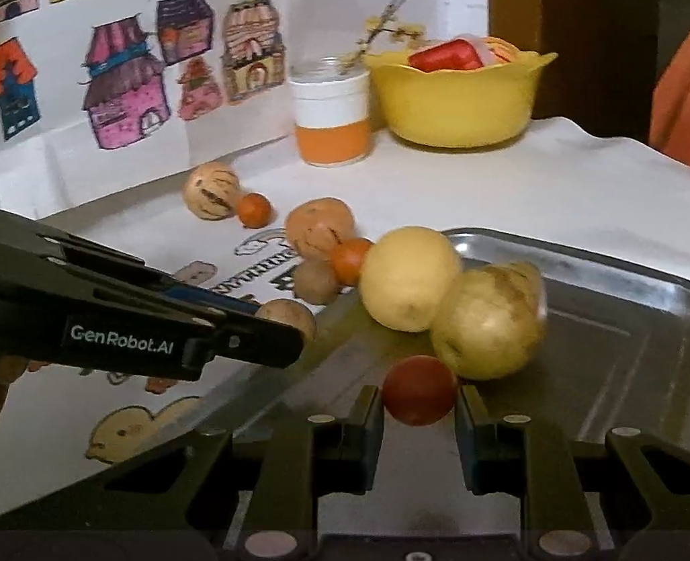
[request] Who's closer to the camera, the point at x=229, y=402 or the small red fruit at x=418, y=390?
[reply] the small red fruit at x=418, y=390
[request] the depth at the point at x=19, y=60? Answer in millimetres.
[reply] 314 millimetres
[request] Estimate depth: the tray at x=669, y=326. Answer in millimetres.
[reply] 237 millimetres
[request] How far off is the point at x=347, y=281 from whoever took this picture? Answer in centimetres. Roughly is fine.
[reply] 31 centimetres
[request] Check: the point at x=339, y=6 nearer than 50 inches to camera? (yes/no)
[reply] yes
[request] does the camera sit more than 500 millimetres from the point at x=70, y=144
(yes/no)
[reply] no
